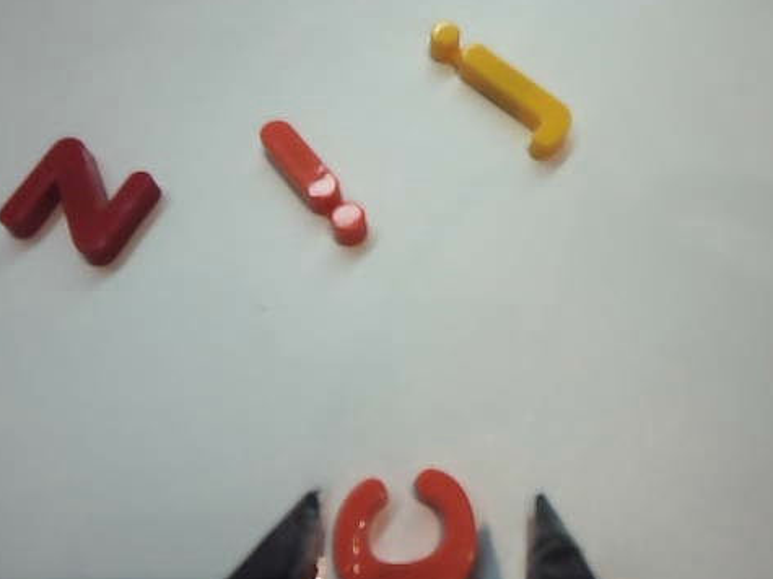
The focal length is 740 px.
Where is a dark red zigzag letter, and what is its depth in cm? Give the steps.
Position in the image: (101, 222)
Endpoints: (34, 170), (128, 239)
Apparent size = √((128 - 34)² + (239 - 170)²) = 117 px
Actual size ≈ 2.3 cm
Depth = focal length × actual size / apparent size = 740 × 2.3 / 117 = 14.5 cm
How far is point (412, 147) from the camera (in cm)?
16.2
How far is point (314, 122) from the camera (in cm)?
16.3
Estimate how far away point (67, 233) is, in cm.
14.6
